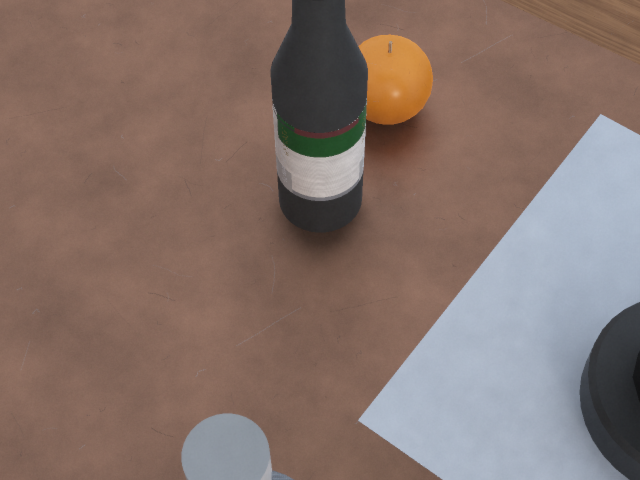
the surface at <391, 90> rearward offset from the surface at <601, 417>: 0.11 metres
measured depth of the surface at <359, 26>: 0.88 metres
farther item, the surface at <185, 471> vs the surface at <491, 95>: the surface at <491, 95>
